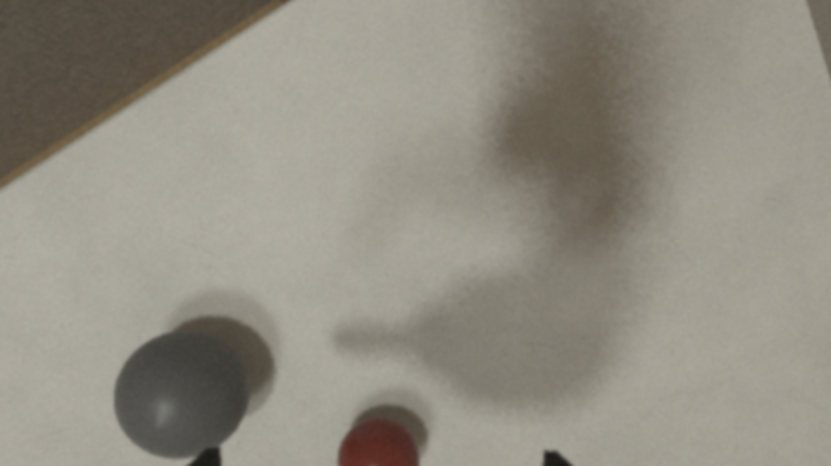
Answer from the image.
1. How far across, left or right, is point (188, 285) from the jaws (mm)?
left 94
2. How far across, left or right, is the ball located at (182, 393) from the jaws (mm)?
left 80
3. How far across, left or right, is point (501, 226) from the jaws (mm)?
right 56
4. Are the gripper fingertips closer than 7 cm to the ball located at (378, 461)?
nope
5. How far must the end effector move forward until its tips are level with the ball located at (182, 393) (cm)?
5.7
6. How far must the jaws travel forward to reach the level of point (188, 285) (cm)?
10.9
